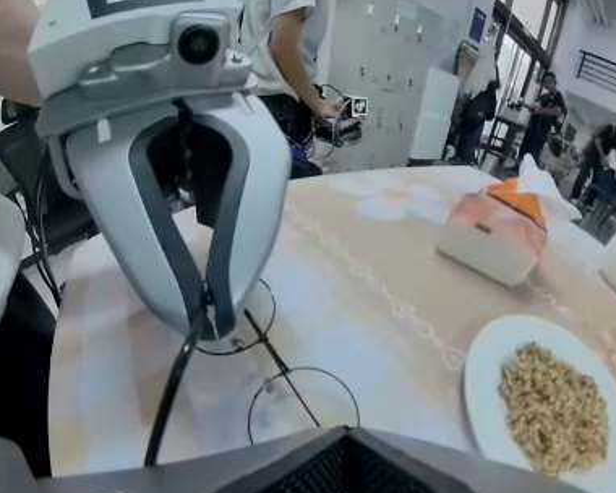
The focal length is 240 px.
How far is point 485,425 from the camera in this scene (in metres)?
0.08

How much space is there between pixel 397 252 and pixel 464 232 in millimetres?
65

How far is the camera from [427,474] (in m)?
0.04

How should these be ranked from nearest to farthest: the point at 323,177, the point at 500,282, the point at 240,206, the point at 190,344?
1. the point at 190,344
2. the point at 240,206
3. the point at 500,282
4. the point at 323,177

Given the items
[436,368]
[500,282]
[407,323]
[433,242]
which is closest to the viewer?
[436,368]

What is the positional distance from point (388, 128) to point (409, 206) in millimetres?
2452

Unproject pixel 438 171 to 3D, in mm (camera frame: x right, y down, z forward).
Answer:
(267, -171, 476)

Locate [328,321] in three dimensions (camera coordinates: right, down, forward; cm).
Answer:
(1.3, 5.0, 15.5)

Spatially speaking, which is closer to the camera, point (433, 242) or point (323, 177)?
point (433, 242)

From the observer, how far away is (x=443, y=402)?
0.335 ft

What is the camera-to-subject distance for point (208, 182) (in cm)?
12.7

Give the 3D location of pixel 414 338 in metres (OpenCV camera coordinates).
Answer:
(0.069, 0.059, 0.141)

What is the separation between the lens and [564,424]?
63 millimetres

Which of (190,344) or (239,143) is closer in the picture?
(190,344)

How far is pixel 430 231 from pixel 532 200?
0.376 ft

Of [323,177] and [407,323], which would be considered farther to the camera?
[323,177]

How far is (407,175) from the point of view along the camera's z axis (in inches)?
16.54

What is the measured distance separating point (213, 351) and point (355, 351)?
3.47 inches

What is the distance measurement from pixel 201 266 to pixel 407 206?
0.26 metres

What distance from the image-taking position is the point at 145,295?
76mm

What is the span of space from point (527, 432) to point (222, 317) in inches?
6.24

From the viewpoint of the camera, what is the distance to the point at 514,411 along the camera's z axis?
0.08 meters

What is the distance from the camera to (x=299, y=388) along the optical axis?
117mm
